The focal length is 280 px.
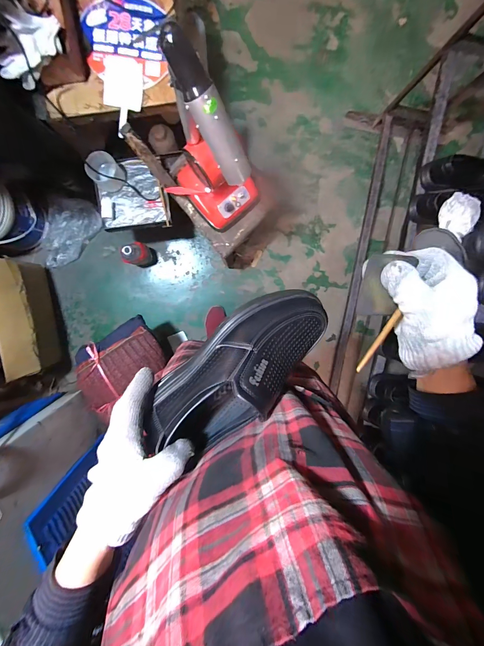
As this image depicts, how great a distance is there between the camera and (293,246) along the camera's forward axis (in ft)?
4.339

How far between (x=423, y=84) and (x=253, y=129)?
87.9 centimetres

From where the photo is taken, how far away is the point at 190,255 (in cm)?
127.7

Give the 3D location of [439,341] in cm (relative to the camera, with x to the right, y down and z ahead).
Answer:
(18.1, 1.7, 25.2)

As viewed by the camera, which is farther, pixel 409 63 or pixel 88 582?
pixel 409 63

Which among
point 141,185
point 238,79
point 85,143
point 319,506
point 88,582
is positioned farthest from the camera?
point 238,79

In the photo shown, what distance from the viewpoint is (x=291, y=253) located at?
133.1 centimetres

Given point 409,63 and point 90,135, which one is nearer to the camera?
point 90,135

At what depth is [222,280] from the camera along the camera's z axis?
4.298ft

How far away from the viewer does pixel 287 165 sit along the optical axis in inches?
53.70

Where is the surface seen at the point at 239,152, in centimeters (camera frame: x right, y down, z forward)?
(-0.5, -34.2, 55.4)

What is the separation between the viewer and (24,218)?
1.078 metres

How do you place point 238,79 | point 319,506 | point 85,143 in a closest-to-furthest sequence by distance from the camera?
point 319,506, point 85,143, point 238,79

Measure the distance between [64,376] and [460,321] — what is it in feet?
5.157

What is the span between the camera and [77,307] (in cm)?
129.9

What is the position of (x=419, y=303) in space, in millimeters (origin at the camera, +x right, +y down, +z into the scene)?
(164, -18, 254)

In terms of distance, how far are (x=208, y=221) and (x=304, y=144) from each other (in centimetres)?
76.9

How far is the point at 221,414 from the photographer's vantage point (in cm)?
34.8

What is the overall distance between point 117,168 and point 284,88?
3.166 ft

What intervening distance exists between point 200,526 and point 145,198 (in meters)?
1.011

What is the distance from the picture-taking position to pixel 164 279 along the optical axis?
4.196 ft

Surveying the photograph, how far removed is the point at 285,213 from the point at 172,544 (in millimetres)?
1310
